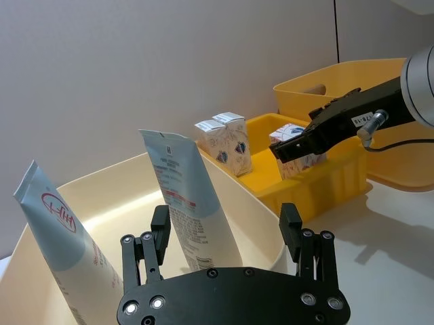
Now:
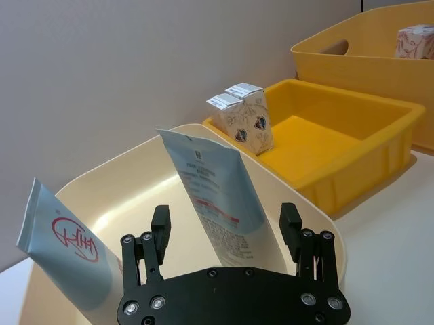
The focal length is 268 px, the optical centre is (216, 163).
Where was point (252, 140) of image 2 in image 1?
[232, 162]
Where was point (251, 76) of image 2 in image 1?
[237, 108]
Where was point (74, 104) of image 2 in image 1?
[75, 116]
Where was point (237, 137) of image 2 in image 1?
[218, 158]
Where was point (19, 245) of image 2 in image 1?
[15, 195]
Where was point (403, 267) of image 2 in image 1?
[347, 274]
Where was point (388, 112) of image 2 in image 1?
[348, 143]
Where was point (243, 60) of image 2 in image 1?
[230, 93]
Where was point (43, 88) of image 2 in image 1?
[50, 99]
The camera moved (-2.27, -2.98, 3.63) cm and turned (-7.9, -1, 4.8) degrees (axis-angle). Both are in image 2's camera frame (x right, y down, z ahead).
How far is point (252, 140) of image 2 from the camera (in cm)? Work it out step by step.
Same point in image 1: (232, 162)
Lens distortion: small
With the camera's turn undone = (232, 162) rotated by (7.9, 1, -4.8) degrees = (235, 123)
Disparity in x = 235 - 252 = -17 px
Pixels from centre = 235 - 216 = 19 px
Depth = (focal length * move right - pixels from centre * move ahead) / disparity = (268 * (-2.27) - 19 * 3.63) / (-17) = (-608.36 - 68.97) / (-17) = -677.33 / (-17) = 39.8 cm
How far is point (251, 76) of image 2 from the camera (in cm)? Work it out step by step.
Same point in image 1: (237, 108)
Lens distortion: small
With the camera's turn undone = (237, 108) rotated by (7.9, 1, -4.8) degrees = (236, 66)
Disparity in x = 236 - 251 = -15 px
Pixels from centre = 236 - 216 = 20 px
Depth = (focal length * move right - pixels from centre * move ahead) / disparity = (268 * (-2.27) - 20 * 3.63) / (-15) = (-608.36 - 72.6) / (-15) = -680.96 / (-15) = 45.4 cm
